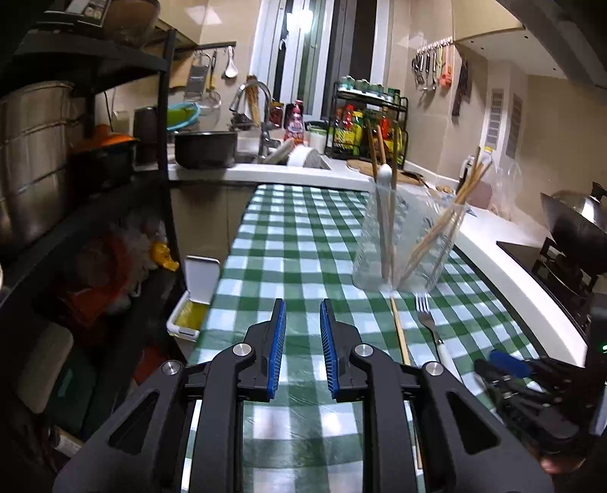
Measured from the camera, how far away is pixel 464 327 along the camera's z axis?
268 millimetres

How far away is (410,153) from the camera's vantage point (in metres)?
1.052

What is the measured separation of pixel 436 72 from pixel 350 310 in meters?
1.101

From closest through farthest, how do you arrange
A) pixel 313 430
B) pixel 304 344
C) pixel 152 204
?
pixel 313 430 < pixel 304 344 < pixel 152 204

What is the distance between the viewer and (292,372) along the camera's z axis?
20.6 cm

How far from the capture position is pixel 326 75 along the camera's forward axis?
1.084 metres

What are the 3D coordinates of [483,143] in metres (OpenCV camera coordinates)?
(0.807, -0.468, 0.745)

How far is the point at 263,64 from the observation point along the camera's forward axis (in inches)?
41.47

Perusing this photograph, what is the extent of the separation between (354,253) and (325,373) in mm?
250

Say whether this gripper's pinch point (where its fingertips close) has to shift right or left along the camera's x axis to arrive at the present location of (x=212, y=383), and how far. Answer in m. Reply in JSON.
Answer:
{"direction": "left", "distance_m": 0.028}

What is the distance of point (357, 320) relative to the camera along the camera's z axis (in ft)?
0.905

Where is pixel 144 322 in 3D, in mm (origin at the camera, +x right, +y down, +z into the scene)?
(-501, 237, 578)

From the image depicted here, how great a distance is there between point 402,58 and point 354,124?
1.938ft

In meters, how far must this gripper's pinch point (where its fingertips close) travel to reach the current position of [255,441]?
0.131

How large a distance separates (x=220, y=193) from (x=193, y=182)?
106 millimetres

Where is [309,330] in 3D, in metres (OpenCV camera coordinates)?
(0.006, 0.096, 0.256)

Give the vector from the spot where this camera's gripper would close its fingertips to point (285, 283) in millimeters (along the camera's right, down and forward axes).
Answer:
(-27, 17, 197)

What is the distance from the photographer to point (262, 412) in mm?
164

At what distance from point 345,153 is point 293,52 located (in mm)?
729

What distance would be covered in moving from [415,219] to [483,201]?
28.88 inches

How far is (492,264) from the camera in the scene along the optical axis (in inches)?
13.68

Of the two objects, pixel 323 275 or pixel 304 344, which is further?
pixel 323 275

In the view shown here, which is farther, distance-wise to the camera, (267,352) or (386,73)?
(386,73)

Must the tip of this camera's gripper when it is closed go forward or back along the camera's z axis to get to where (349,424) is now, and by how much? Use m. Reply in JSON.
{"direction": "forward", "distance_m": 0.029}

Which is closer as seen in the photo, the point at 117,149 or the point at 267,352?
the point at 267,352

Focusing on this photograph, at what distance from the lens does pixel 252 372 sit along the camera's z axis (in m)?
0.071

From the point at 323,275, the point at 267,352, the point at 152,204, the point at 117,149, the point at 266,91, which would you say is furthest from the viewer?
the point at 266,91
